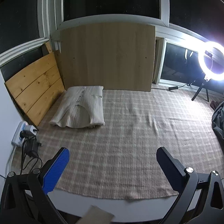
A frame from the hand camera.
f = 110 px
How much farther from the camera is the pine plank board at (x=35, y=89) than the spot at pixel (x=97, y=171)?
129 mm farther.
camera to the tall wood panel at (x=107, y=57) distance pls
I'd say 530 mm.
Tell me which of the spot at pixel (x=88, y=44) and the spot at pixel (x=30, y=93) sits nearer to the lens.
Going with the spot at pixel (x=30, y=93).
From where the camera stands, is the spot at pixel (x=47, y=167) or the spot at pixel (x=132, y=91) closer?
The spot at pixel (x=47, y=167) sits closer.
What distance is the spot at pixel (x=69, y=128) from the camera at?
Looks like 417 mm.
